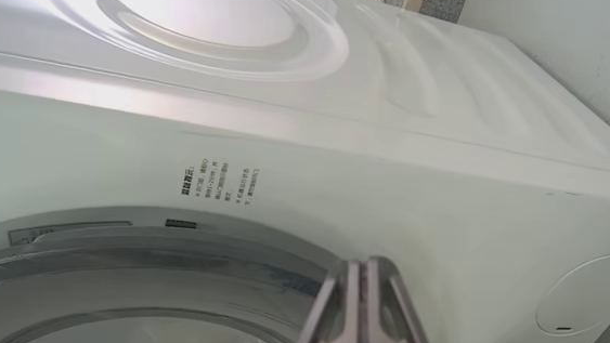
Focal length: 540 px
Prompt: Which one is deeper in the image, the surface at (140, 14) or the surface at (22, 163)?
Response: surface at (140, 14)

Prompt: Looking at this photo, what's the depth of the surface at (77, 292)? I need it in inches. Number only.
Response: 14.2

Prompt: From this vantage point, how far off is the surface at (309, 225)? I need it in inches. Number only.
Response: 15.7

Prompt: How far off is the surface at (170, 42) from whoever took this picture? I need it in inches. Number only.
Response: 16.2

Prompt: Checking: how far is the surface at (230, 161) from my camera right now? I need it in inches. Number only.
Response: 14.2

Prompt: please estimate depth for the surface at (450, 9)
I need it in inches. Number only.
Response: 39.6

